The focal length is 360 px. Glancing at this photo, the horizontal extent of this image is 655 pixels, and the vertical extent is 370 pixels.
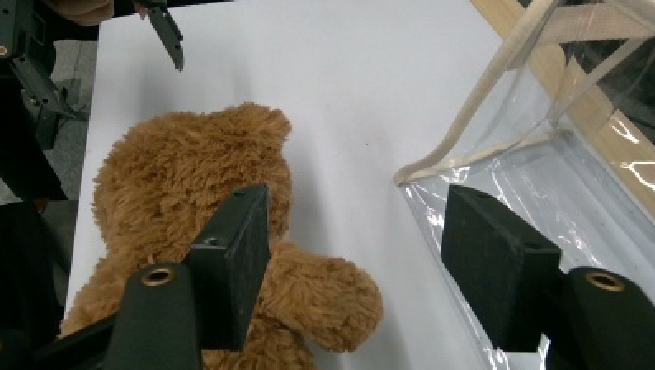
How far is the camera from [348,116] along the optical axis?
39.1 centimetres

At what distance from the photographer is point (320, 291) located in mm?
184

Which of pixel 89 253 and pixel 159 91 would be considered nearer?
pixel 89 253

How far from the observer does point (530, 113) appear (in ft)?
1.303

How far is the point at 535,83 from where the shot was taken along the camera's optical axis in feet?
1.389

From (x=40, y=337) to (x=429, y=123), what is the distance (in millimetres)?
443

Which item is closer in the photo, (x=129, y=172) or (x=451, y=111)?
(x=129, y=172)

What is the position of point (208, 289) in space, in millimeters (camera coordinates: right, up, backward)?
(-23, -20, -69)

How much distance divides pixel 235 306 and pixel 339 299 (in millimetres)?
123

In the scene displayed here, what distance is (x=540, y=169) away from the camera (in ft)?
1.165

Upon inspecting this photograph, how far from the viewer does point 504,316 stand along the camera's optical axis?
0.073 metres

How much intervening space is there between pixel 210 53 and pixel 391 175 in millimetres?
277

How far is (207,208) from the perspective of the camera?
201 millimetres

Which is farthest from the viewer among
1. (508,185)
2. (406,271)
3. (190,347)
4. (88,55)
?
(88,55)

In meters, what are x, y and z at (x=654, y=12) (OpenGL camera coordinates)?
(0.147, 0.078, -0.164)

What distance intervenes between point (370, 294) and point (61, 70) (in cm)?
169.4

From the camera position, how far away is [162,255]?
17.7cm

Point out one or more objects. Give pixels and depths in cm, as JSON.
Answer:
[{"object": "bear", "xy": [177, 190], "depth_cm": 20.0}, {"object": "bag", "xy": [566, 175], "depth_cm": 35.1}]
